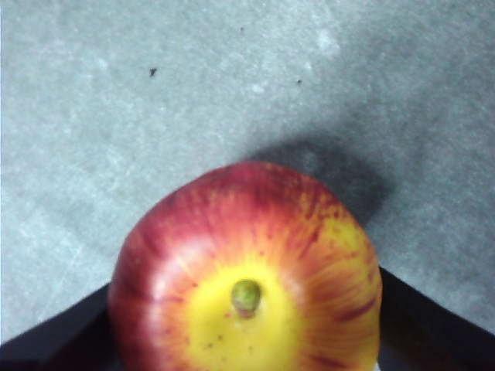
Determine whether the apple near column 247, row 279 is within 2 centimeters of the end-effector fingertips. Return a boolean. False
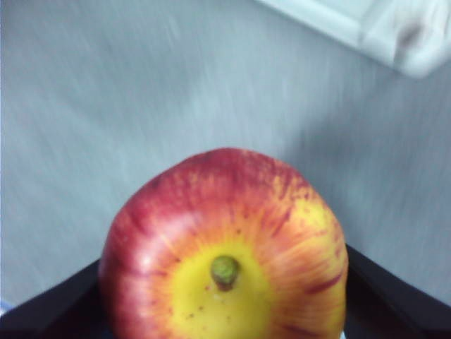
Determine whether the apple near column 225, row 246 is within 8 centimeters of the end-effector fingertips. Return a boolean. True
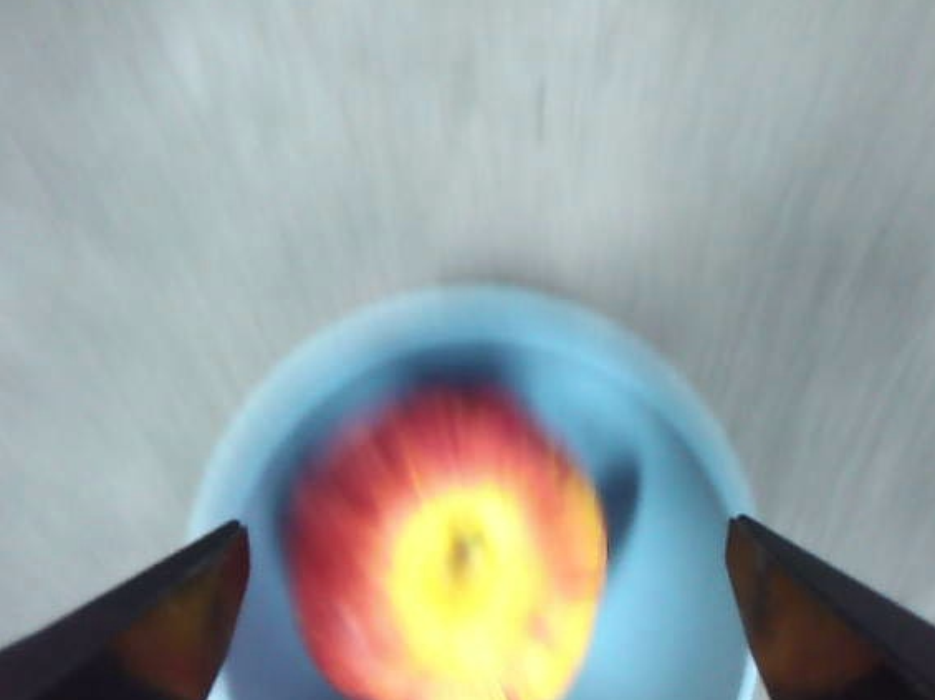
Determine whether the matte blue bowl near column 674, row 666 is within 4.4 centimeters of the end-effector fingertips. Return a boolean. False
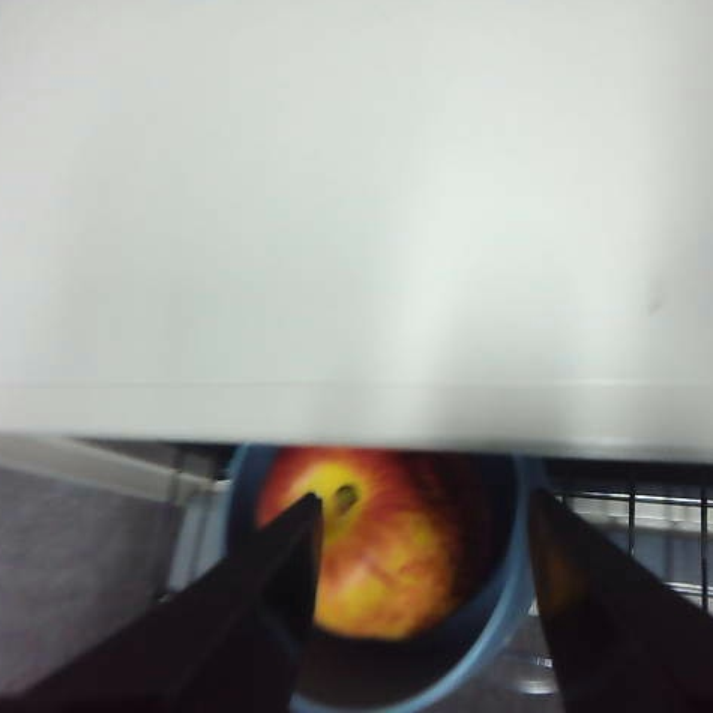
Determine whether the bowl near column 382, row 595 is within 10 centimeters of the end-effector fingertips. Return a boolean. True
